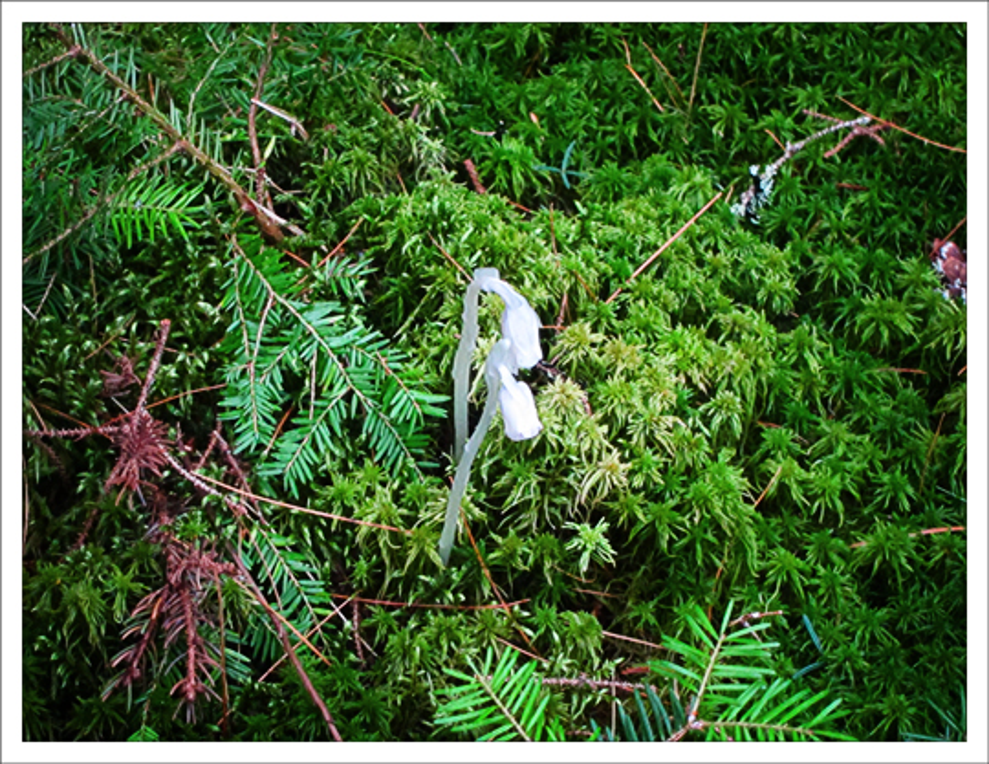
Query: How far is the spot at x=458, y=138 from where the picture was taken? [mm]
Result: approx. 771 mm
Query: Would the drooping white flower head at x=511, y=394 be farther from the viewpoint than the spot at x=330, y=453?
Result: no
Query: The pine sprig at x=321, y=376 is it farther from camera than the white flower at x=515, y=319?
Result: yes
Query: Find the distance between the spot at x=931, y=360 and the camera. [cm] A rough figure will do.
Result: approx. 73 cm
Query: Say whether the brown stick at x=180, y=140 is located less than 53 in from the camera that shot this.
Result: yes
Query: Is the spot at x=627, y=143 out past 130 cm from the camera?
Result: no
